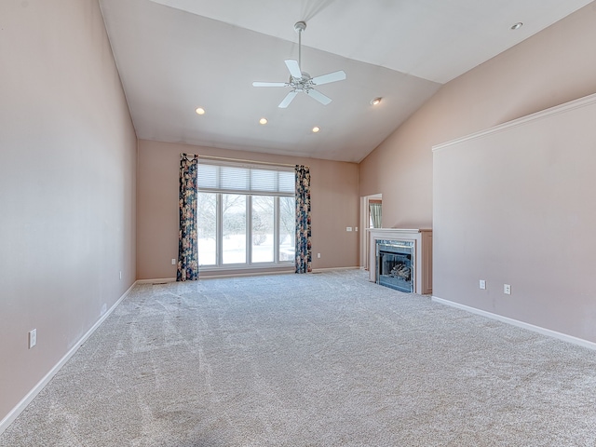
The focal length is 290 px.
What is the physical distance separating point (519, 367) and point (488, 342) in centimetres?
57

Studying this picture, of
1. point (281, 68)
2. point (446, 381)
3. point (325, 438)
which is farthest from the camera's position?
point (281, 68)

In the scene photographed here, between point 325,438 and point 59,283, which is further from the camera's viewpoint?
point 59,283

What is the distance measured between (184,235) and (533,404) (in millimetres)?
5990

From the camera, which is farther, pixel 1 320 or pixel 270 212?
pixel 270 212

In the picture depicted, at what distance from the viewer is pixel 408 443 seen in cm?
162

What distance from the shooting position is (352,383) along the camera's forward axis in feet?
7.41

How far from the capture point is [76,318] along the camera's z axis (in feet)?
9.41

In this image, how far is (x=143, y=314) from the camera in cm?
399

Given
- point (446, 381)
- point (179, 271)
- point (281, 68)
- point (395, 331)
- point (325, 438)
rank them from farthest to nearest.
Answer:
point (179, 271) > point (281, 68) > point (395, 331) > point (446, 381) > point (325, 438)

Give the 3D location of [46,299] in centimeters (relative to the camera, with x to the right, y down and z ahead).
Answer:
(-194, 58, 226)

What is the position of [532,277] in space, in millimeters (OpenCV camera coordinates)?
(2776, 646, 3486)

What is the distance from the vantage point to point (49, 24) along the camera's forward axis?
233 cm

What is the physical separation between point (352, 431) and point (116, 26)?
5.10m

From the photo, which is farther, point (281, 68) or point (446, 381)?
point (281, 68)

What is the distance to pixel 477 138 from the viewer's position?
13.6 ft

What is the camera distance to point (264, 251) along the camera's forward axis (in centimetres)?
731

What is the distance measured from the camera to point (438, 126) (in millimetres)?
5758

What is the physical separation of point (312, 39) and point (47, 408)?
4.86 metres

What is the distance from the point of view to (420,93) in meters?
5.79

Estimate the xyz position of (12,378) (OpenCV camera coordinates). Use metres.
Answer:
(-1.77, 0.96, 1.82)

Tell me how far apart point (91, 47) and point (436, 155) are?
4907 mm

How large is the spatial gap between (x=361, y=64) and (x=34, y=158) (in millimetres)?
4594
